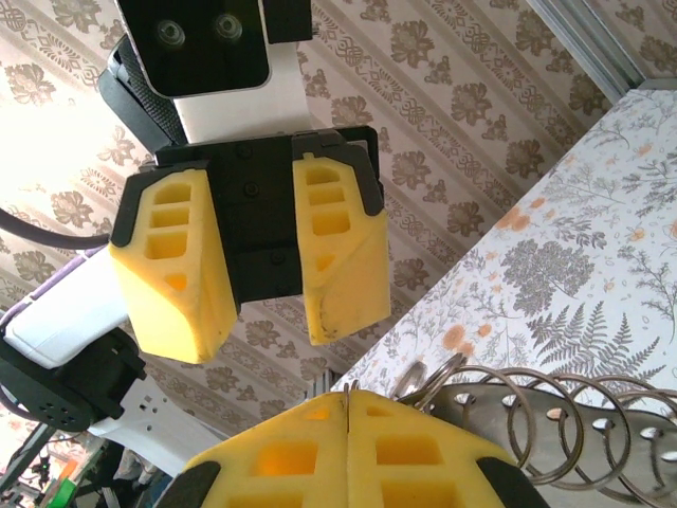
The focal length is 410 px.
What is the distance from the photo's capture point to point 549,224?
0.571 metres

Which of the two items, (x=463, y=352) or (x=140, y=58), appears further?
(x=463, y=352)

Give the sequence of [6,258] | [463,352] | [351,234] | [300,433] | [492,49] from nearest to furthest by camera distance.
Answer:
[300,433], [351,234], [463,352], [492,49], [6,258]

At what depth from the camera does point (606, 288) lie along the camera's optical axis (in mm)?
434

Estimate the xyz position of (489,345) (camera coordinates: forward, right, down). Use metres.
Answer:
(0.522, 0.187, 0.116)

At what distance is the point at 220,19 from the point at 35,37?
67.3 cm

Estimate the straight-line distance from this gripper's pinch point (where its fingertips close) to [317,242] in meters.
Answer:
0.042

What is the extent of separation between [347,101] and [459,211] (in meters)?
0.274

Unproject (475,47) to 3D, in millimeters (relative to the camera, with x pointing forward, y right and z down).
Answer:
(636, 208, -321)

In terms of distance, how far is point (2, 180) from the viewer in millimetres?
678

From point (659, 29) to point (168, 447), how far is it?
0.788 metres

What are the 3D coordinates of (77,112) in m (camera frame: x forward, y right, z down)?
(0.646, -0.417, -0.223)

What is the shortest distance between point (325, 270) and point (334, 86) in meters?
0.610

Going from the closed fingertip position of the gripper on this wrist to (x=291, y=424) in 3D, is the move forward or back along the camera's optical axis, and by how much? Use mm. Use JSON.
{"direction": "back", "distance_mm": 19}

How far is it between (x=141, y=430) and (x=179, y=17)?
42.8 centimetres

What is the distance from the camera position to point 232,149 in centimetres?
15.5

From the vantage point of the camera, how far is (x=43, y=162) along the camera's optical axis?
672mm

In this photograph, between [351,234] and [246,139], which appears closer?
[351,234]

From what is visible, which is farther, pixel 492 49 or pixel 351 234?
pixel 492 49

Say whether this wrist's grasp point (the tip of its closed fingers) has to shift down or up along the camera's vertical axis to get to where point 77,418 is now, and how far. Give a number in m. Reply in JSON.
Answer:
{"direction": "down", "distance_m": 0.122}

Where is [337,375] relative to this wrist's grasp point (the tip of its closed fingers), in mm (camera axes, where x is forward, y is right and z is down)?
(760, -9, 215)

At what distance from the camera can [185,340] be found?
0.326ft

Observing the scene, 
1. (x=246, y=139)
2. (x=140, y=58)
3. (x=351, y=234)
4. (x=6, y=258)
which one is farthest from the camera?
(x=6, y=258)

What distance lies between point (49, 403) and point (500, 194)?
699mm

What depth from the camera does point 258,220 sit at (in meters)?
0.166

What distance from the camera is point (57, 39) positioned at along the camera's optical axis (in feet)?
1.985

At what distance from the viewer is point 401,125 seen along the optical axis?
678 mm
